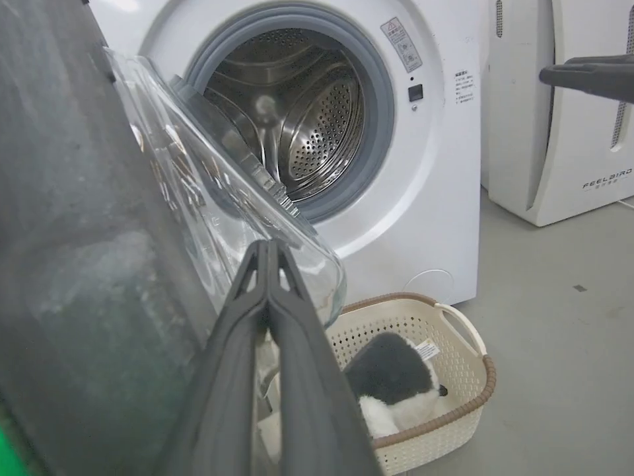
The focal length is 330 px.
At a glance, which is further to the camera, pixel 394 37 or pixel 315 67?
pixel 315 67

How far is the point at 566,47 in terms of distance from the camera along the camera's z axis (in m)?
0.668

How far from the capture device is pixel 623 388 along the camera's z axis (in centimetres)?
54.5

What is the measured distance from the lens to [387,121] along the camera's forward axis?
20.61 inches

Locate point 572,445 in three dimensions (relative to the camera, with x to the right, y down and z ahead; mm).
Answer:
(370, 301, 493)

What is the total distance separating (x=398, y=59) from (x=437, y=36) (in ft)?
0.190

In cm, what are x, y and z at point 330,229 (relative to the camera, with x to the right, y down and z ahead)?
(2.2, -1.5, 58.8)

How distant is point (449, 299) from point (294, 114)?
56.9 centimetres

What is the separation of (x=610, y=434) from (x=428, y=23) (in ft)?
2.118

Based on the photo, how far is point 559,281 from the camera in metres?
0.763

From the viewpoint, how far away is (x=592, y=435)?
0.499 meters

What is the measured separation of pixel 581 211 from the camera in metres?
0.924

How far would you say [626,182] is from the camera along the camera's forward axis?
896 mm

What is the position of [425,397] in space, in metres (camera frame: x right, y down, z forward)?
(0.159, 0.238, 0.500)

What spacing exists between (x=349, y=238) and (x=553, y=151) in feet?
1.855

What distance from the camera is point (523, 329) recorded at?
67.9cm

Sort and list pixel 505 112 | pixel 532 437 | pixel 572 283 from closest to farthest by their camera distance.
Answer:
pixel 532 437, pixel 572 283, pixel 505 112

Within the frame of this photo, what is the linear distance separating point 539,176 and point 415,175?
48.4 cm

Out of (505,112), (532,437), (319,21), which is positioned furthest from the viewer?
(505,112)

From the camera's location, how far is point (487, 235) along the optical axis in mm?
960

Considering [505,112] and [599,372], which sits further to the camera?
[505,112]

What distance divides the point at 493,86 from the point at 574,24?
0.235m

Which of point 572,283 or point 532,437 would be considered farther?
point 572,283
